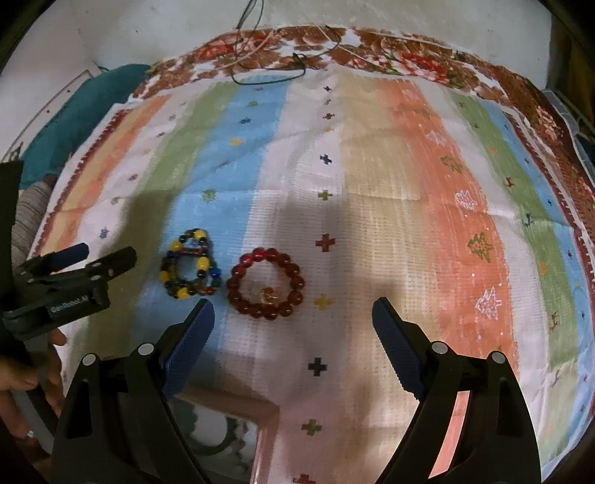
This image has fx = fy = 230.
(1) Find the distance between the pink box located at <227, 410> and the camera. Reply in plain English.
Solution: 111 mm from the camera.
(2) How far into the scene is the point at <439, 240>, counting from the camera? Reply in plain English.
Solution: The depth is 211 mm.
(3) Order the point at <244, 380> and the point at <299, 98> by distance to the camera: which is closest? Reply in plain English.
Solution: The point at <244, 380>, it seems.
(4) Please estimate how far the point at <228, 434> lies from the pink box located at <227, 410>. Reply in plain English.
Solution: Around 69 mm.
(5) In the actual world, the point at <244, 380> is how far from the point at <439, 240>? Reply in plain English.
Solution: approx 235 mm
(6) How far apart, point to point, are the point at <259, 80> and the point at <485, 311>? Reply in plain English.
Solution: My estimate is 592 mm.
